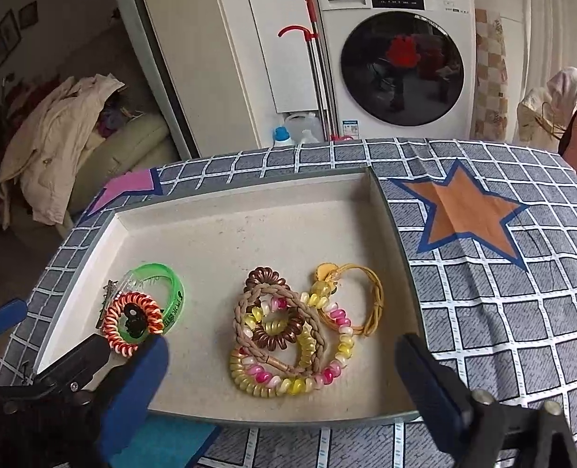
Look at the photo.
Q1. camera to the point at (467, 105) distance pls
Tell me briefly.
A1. 0.960m or so.

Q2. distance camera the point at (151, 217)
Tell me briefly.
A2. I'd estimate 0.302m.

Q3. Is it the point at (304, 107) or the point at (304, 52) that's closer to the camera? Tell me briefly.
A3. Closer: the point at (304, 52)

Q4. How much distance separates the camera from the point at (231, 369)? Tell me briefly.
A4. 0.168m.

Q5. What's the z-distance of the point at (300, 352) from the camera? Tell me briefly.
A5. Roughly 0.173m.

